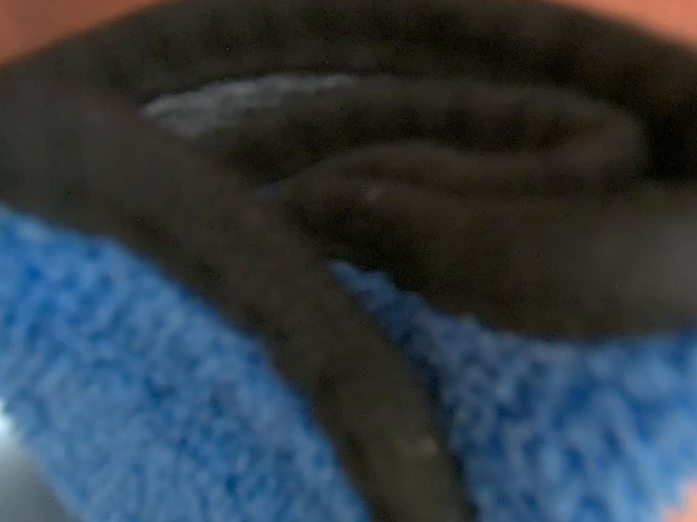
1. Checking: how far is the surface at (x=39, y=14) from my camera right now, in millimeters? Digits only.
58
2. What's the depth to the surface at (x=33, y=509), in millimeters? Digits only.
80
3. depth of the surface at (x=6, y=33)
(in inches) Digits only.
2.3
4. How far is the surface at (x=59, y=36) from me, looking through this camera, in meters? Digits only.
0.060
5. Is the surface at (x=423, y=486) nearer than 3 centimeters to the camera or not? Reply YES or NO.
NO
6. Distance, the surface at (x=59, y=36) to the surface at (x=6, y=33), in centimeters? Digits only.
0.5
